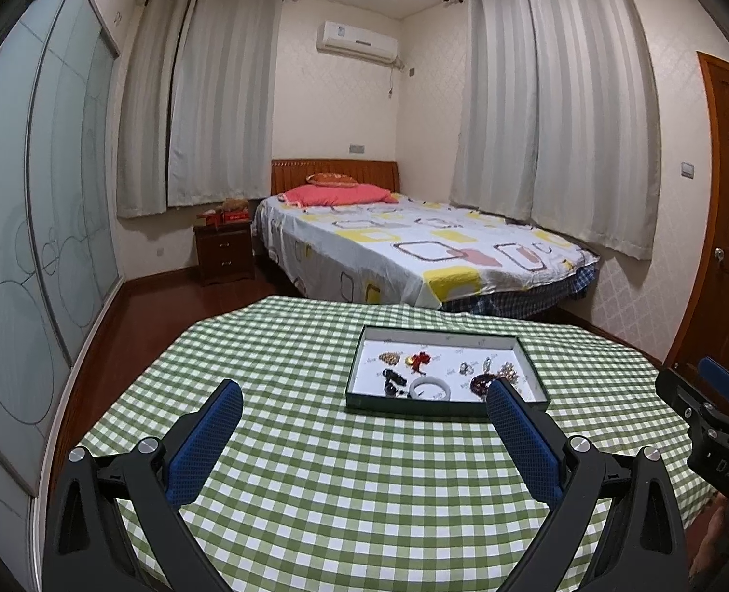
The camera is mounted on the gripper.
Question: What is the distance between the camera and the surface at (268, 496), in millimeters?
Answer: About 282 mm.

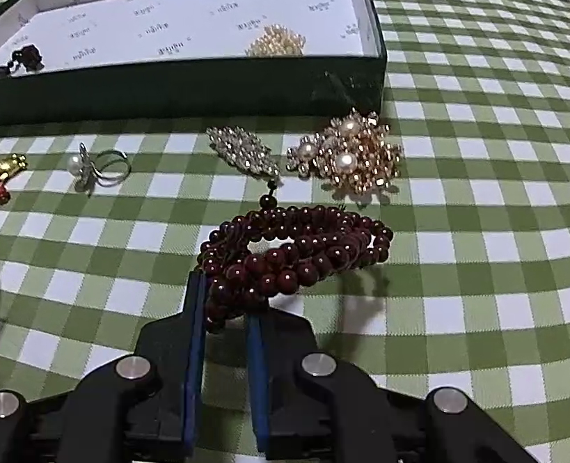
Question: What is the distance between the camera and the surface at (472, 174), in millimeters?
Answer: About 182 mm.

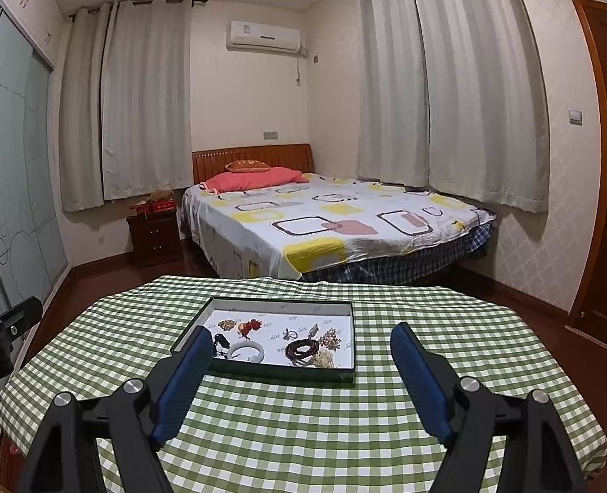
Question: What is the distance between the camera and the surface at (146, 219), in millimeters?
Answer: About 2092 mm.

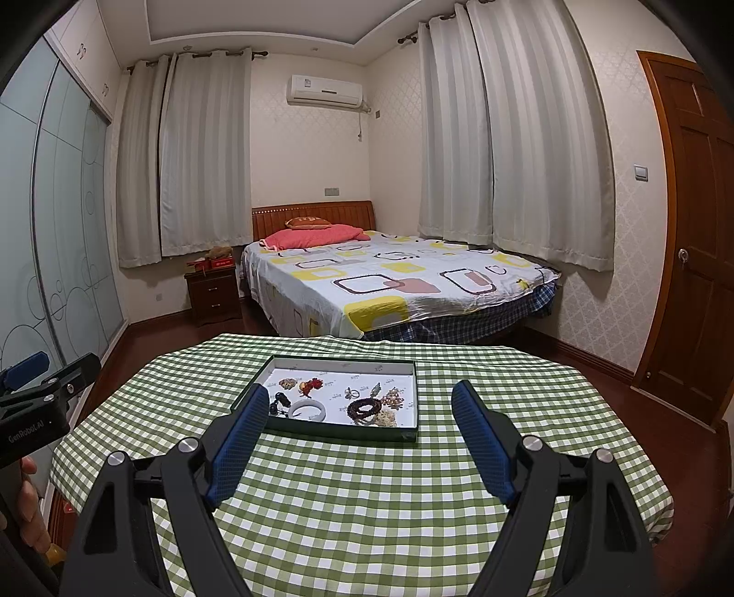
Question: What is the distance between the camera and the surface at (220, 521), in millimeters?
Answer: About 266 mm.

